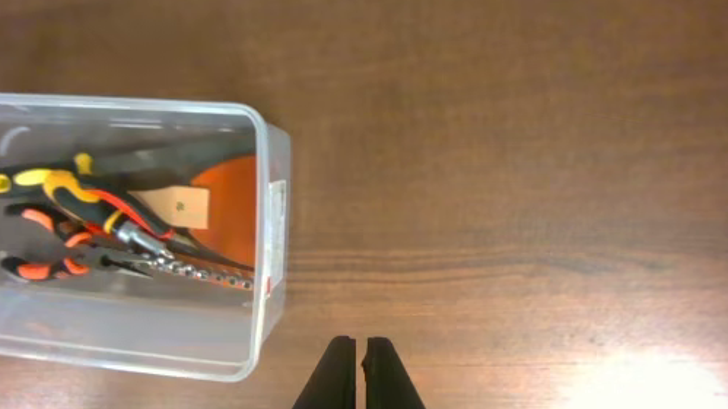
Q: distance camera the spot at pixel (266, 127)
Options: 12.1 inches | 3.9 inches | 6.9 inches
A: 12.1 inches
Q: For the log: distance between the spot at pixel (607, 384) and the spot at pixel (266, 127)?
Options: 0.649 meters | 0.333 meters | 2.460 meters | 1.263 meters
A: 0.333 meters
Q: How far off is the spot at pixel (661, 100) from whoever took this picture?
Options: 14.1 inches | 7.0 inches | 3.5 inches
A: 14.1 inches
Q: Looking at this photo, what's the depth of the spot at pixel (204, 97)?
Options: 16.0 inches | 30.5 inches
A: 16.0 inches
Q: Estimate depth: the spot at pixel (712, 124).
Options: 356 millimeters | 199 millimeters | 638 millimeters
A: 356 millimeters
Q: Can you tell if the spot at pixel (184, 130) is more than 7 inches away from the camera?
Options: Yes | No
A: Yes
